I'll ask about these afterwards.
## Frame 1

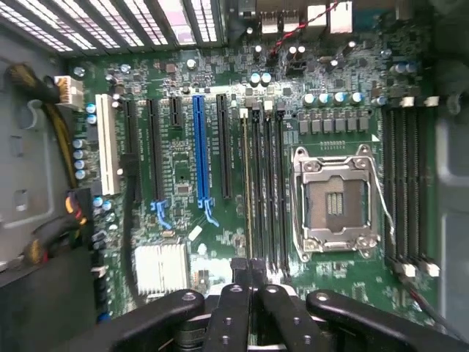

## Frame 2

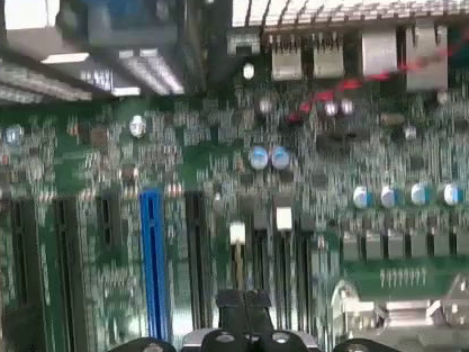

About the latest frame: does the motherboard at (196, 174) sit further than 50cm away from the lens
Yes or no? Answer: No.
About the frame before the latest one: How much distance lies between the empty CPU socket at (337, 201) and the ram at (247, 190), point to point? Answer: 8.1cm.
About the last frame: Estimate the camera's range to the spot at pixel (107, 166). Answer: 20.7cm.
